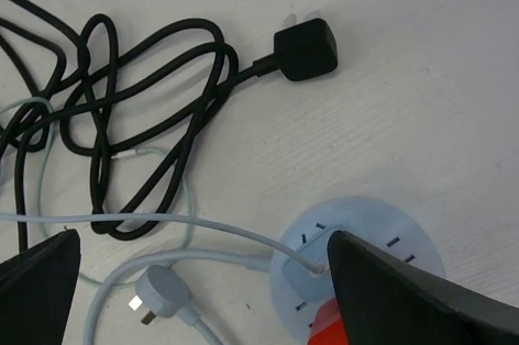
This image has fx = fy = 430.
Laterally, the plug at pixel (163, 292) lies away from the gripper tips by 2.9 cm left.
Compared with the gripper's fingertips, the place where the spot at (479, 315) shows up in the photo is lower.
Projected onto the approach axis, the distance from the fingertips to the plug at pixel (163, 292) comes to 5.2 cm.
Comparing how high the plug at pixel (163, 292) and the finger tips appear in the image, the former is lower.
